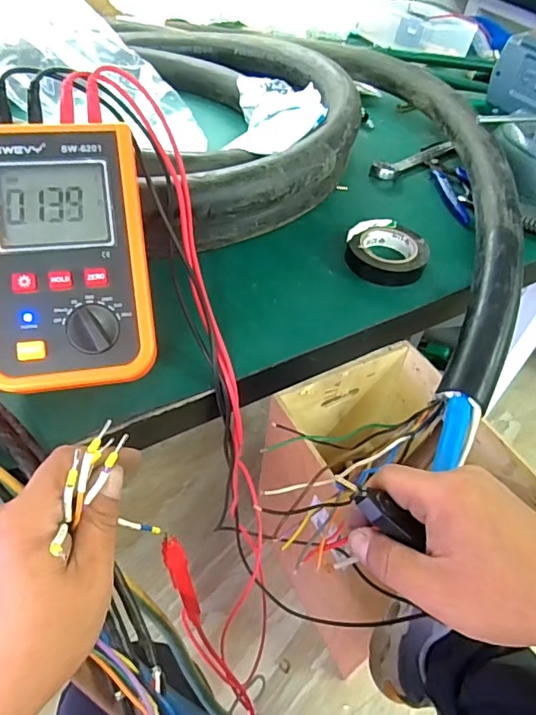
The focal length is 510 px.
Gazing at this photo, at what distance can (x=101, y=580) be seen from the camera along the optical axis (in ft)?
0.786

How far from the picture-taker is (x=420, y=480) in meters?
0.266

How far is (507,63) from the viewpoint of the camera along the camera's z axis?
596mm

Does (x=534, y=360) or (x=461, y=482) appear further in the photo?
(x=534, y=360)

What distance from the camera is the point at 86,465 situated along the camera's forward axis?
238 millimetres

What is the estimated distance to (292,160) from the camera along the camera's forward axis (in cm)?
43.2

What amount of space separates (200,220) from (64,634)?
28.8 centimetres

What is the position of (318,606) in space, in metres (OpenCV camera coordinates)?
(0.104, 0.514, 1.053)

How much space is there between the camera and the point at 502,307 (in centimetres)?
41.0

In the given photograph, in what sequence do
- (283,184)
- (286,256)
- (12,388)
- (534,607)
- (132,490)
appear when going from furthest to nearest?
(132,490) > (286,256) > (283,184) > (12,388) > (534,607)

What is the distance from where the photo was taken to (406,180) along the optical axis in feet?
1.917

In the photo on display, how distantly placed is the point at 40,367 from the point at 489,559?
0.835ft

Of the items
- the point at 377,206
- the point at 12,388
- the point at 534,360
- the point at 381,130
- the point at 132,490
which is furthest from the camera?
the point at 534,360

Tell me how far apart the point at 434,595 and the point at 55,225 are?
289 mm

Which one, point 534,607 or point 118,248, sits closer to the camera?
point 534,607

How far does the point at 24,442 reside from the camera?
0.306 meters

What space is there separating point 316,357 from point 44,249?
0.209 meters

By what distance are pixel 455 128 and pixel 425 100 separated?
7.2 centimetres

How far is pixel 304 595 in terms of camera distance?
1.069 meters

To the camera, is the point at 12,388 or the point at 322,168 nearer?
the point at 12,388

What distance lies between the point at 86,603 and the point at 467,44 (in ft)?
3.323

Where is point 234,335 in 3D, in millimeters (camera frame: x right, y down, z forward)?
(-26, -17, 395)

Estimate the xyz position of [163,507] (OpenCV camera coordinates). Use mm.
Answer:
(-243, 349, 1190)
